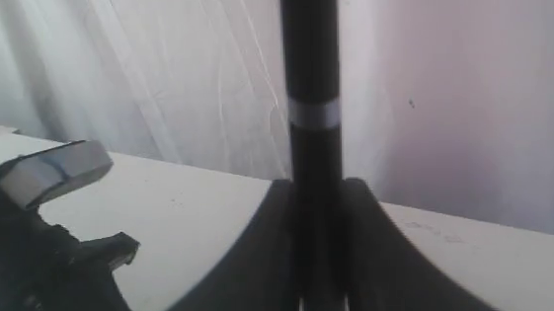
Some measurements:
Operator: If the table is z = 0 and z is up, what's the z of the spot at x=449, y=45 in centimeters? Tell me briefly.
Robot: It's 18.1 cm up.
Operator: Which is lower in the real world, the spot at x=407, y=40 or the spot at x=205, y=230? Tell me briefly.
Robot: It's the spot at x=205, y=230.
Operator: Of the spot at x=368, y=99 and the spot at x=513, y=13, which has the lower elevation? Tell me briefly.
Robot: The spot at x=368, y=99 is lower.
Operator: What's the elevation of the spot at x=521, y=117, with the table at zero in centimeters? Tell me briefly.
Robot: It's 9.2 cm up.
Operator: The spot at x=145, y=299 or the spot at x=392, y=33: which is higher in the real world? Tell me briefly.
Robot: The spot at x=392, y=33 is higher.
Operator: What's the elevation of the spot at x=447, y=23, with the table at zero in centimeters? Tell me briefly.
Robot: Its height is 20.8 cm.
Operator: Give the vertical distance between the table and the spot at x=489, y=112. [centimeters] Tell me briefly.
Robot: It's 9.6 cm up.
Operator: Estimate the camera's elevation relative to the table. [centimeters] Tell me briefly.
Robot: It's 38.4 cm up.
